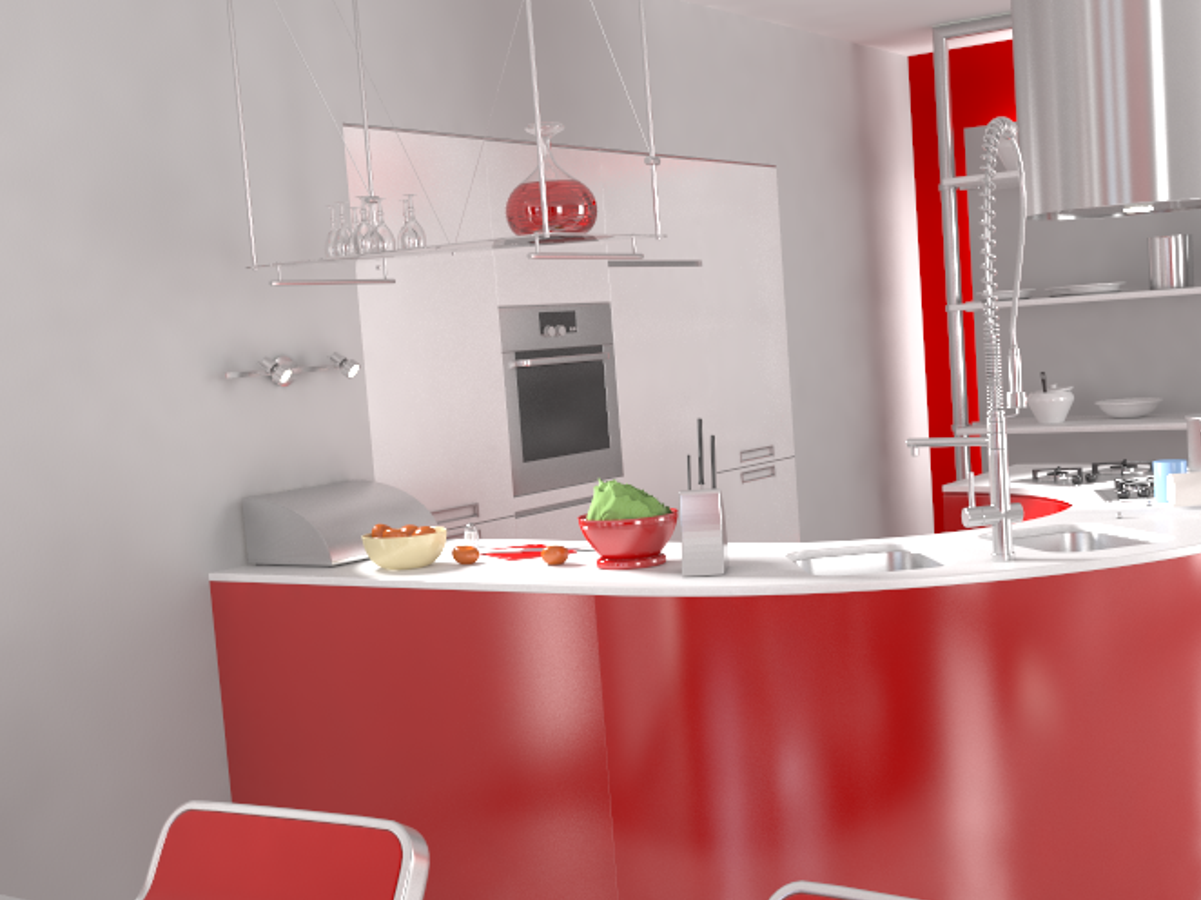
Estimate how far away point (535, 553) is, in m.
3.997
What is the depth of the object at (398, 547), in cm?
389.3
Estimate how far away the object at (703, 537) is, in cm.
347.6
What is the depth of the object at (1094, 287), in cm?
639.9
